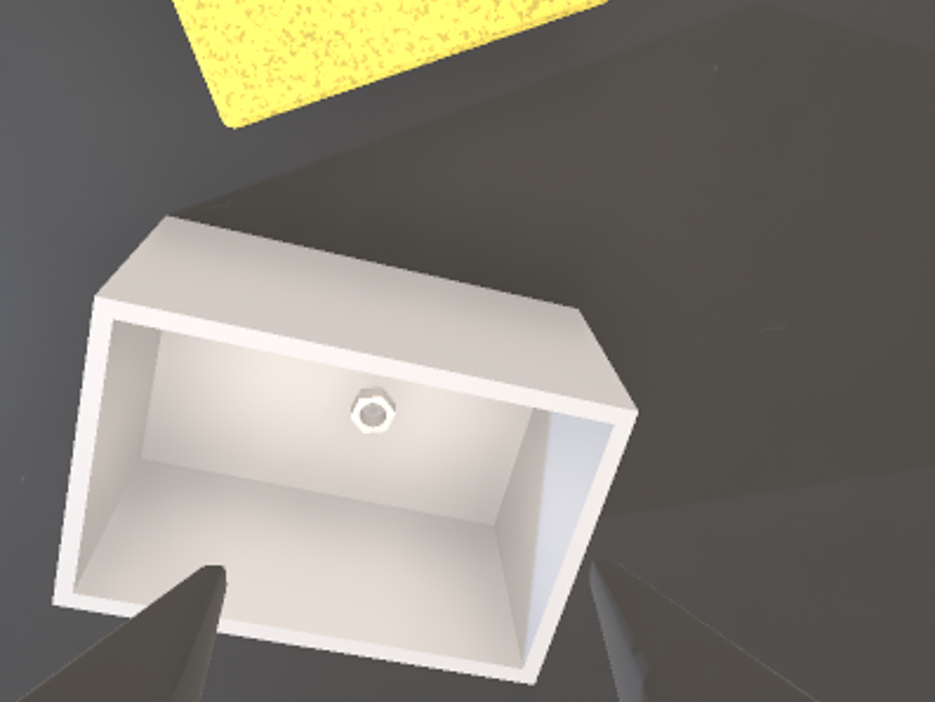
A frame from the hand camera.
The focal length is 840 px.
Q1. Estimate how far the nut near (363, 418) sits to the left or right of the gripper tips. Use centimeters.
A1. left: 1.4 cm

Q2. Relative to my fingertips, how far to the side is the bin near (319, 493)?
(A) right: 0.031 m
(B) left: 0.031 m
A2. (B)

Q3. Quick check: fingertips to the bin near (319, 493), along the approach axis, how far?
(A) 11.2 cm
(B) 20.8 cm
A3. (A)

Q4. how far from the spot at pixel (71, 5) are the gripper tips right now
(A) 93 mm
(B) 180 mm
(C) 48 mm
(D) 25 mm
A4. (B)

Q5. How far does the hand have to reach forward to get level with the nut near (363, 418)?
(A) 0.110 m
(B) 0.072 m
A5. (A)

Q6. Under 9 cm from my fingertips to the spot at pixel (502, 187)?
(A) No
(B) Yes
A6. (A)

